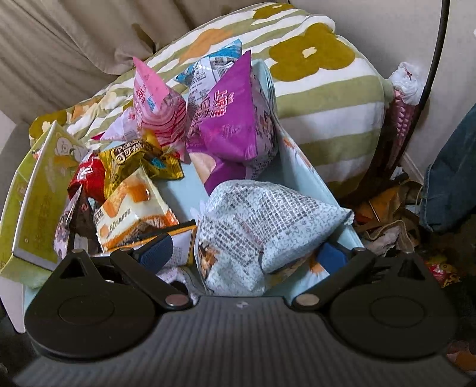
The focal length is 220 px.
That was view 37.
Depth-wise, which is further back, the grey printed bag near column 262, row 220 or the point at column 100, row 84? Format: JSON {"estimate": "point at column 100, row 84"}
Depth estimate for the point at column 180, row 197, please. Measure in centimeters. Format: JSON {"estimate_cm": 26}
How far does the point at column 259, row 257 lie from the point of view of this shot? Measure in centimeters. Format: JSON {"estimate_cm": 11}
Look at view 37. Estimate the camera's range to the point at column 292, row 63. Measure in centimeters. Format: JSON {"estimate_cm": 57}
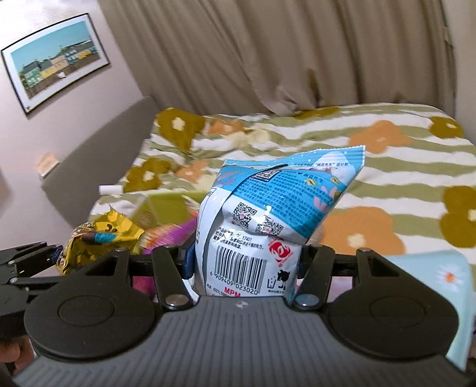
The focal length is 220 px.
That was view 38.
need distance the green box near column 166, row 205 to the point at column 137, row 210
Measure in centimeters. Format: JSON {"estimate_cm": 7}
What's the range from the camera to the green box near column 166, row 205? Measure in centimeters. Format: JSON {"estimate_cm": 47}
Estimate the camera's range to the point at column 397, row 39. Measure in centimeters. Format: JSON {"estimate_cm": 75}
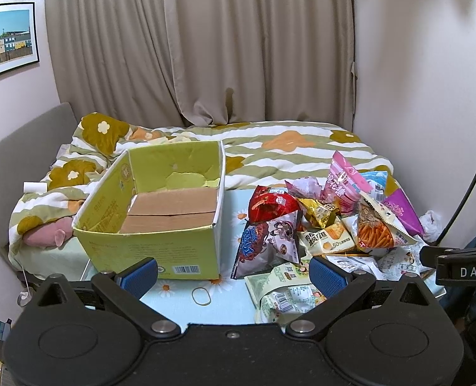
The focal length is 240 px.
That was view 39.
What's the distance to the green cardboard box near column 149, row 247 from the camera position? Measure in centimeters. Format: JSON {"estimate_cm": 32}
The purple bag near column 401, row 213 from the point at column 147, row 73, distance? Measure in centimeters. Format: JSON {"estimate_cm": 160}
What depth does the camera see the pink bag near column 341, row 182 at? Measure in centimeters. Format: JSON {"estimate_cm": 45}
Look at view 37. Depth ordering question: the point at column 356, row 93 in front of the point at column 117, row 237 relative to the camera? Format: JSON {"estimate": false}
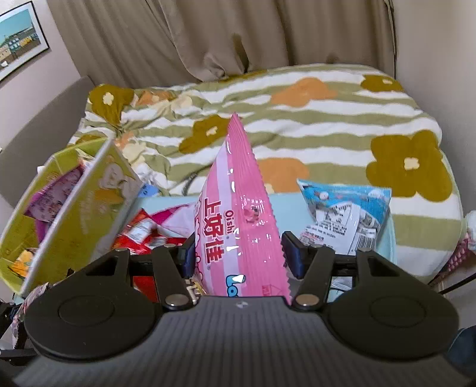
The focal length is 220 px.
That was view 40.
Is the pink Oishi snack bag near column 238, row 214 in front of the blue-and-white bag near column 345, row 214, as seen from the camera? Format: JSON {"estimate": true}
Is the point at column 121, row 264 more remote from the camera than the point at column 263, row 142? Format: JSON {"estimate": false}
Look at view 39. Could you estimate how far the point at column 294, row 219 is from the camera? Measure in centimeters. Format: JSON {"estimate_cm": 39}
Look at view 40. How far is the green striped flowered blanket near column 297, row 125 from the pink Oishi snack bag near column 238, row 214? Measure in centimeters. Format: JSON {"estimate_cm": 67}
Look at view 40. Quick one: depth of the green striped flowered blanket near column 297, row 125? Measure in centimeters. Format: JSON {"estimate_cm": 72}
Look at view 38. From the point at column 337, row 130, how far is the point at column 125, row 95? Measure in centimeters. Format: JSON {"estimate_cm": 151}
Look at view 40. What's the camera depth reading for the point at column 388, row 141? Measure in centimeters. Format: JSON {"estimate_cm": 55}
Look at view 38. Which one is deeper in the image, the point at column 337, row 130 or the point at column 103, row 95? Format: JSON {"estimate": "point at column 103, row 95"}
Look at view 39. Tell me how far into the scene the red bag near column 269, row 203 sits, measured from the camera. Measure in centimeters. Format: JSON {"estimate_cm": 43}
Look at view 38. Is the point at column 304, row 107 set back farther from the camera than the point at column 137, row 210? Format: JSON {"estimate": true}
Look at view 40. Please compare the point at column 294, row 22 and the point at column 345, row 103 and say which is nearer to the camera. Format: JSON {"estimate": "point at column 345, row 103"}
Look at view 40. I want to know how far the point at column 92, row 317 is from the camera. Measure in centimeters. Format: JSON {"estimate_cm": 4}
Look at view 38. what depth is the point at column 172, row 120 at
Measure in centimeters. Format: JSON {"estimate_cm": 122}
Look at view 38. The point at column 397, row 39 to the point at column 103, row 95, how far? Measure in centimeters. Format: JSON {"estimate_cm": 190}
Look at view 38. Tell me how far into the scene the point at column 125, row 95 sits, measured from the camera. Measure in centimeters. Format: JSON {"estimate_cm": 146}
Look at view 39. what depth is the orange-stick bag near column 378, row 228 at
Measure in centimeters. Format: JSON {"estimate_cm": 31}
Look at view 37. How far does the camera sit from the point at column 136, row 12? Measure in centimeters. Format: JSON {"estimate_cm": 87}
